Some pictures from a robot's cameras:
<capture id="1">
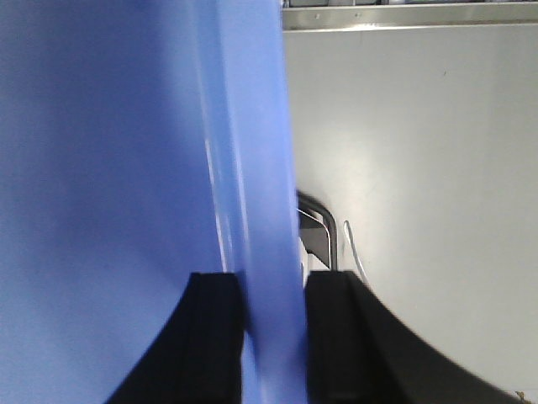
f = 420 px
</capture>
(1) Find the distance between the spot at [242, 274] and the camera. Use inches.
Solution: 4.2 inches.
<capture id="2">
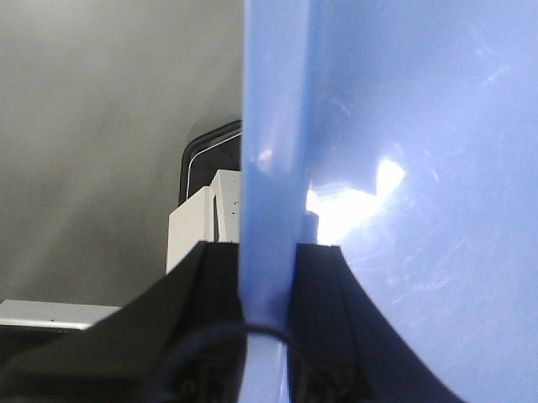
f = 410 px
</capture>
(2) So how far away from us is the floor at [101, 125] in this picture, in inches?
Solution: 38.6 inches.
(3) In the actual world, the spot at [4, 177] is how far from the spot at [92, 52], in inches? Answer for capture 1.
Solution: 2.3 inches.
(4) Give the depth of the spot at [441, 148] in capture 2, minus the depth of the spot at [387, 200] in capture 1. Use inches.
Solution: -32.4 inches.
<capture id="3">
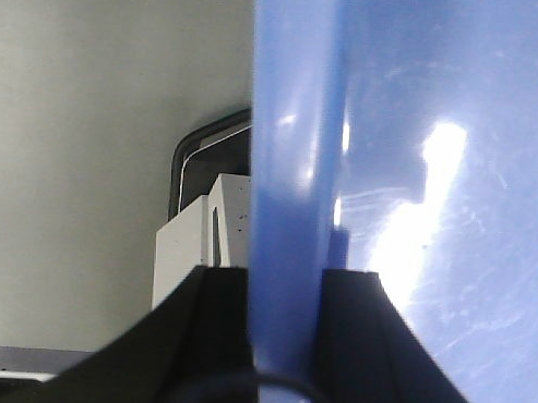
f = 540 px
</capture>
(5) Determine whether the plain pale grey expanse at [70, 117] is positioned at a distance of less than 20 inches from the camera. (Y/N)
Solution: N.
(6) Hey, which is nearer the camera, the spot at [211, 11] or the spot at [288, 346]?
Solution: The spot at [288, 346].
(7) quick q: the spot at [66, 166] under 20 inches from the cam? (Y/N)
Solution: N.
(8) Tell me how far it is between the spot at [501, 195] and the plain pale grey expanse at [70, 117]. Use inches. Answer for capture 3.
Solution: 37.2 inches.
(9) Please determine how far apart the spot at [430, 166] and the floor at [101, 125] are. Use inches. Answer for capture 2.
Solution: 37.0 inches.
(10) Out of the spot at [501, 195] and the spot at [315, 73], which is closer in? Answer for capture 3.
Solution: The spot at [315, 73].
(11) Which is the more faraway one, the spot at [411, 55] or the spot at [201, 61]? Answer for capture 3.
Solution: The spot at [201, 61].
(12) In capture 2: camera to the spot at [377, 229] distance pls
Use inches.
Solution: 6.6 inches.
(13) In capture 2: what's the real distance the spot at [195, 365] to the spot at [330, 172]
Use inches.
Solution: 3.9 inches.
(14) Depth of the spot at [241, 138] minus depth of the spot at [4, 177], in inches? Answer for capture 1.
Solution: -2.3 inches.
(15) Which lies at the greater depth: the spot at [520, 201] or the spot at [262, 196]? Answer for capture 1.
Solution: The spot at [520, 201].
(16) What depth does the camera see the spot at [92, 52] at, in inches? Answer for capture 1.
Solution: 6.4 inches.
